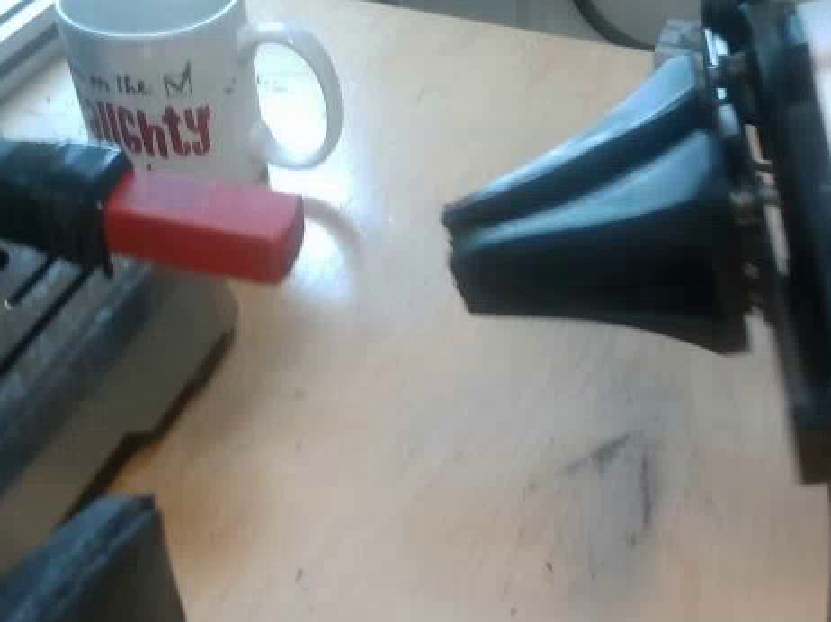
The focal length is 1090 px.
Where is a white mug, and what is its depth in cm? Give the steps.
Position in the image: (159, 38)
Endpoints: (79, 98), (312, 36)
Size in pixels = sqrt((312 - 79)**2 + (98 - 36)**2) = 241 px
True size ~ 10.6 cm
Depth = focal length * true size / size in pixels = 1090 * 10.6 / 241 = 47.9 cm
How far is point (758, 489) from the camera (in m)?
0.399
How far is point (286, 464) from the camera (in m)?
0.405
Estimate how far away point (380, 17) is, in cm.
65.9
